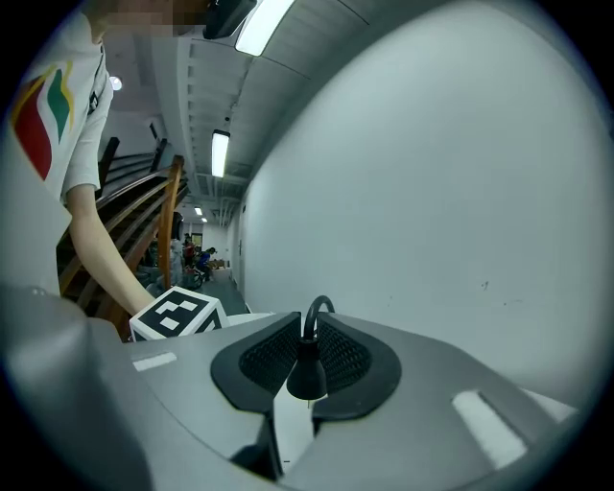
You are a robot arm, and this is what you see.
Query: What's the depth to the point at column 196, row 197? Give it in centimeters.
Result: Around 344.1 centimeters.
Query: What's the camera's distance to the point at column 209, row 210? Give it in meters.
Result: Looks like 3.982 meters.
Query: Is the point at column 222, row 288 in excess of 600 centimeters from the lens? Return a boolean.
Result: false
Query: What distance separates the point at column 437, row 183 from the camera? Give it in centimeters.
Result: The depth is 27.9 centimeters.
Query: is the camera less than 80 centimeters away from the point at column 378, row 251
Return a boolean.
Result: true
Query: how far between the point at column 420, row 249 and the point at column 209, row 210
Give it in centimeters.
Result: That's roughly 509.7 centimeters.
